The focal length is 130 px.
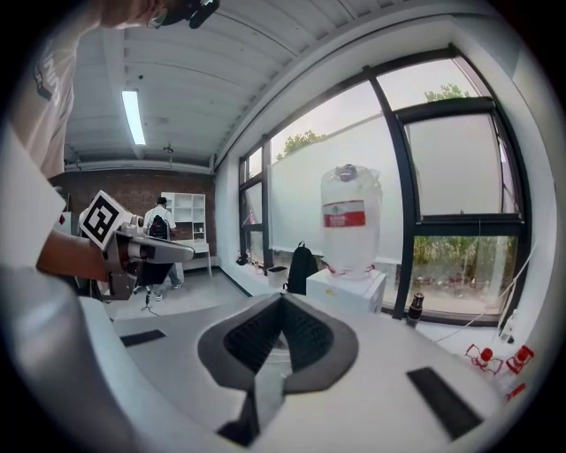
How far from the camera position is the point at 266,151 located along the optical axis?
197.2 cm

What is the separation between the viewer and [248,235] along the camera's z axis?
2653 mm

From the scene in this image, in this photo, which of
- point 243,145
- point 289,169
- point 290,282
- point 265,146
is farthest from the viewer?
point 243,145

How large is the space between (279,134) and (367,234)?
2.06 m

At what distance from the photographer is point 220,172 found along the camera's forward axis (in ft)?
9.61

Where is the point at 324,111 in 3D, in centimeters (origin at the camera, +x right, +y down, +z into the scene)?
(45.0, -132.8, 120.9)

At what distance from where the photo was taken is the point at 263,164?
6.511 feet

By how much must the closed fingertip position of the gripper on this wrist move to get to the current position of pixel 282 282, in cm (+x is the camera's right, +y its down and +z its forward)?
(-1.8, 59.4, 138.1)

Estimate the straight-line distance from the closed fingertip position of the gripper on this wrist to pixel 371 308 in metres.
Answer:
0.51

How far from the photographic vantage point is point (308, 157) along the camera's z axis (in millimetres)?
1433

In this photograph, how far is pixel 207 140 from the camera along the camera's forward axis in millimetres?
2270

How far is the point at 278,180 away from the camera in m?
1.87

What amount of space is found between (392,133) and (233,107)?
2.15m

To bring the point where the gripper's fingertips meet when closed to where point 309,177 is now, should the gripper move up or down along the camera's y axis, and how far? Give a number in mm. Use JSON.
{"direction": "up", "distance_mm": 618}

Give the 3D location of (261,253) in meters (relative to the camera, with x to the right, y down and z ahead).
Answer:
(-0.414, 0.467, 2.317)

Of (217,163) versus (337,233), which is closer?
(337,233)

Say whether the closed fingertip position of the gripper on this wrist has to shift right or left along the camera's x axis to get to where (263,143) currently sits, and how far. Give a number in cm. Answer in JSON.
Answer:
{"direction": "left", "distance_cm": 35.2}

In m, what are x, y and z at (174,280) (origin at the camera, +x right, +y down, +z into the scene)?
(-2.067, 1.010, 1.989)

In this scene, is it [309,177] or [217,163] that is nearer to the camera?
[309,177]

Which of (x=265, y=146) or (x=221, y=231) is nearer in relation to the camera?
(x=265, y=146)

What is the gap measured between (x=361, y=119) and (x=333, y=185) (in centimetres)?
105.3

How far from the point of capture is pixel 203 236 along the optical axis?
298.2 centimetres

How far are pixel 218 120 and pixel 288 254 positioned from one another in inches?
98.79

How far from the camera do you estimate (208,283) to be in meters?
2.33

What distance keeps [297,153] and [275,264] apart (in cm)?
160.9

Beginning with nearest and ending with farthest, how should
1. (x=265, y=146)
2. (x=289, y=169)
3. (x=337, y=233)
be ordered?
(x=337, y=233), (x=289, y=169), (x=265, y=146)

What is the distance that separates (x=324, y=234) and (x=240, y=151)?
267.0 cm
